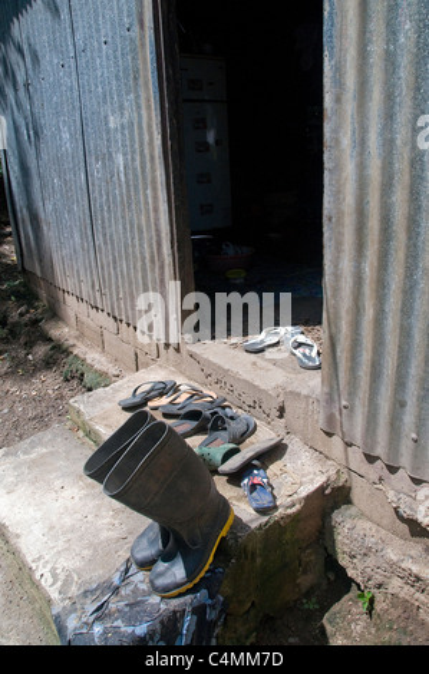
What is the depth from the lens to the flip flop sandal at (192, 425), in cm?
329.9
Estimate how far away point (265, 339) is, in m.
3.768
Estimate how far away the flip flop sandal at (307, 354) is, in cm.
349.1
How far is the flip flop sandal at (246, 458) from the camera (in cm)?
282.8
